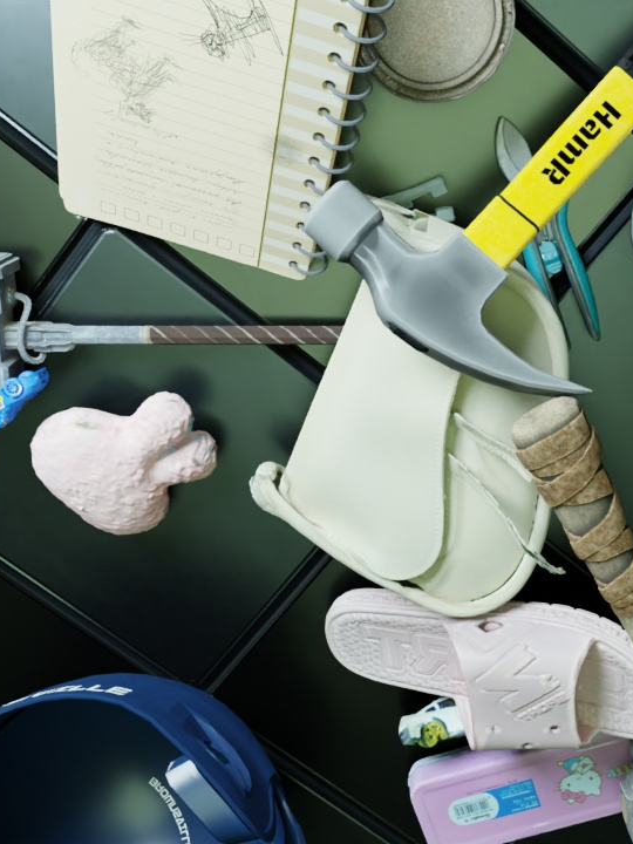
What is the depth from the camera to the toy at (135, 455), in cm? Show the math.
Edge pixels: (30, 457), (217, 457)
Physical size across the line of sight ≈ 12.0 cm
Apparent size = 217 − 30 = 187 px
Focal length ≈ 1080 px
Distance = focal length × physical size / apparent size = 1080 × 12.0 / 187 = 69.3 cm
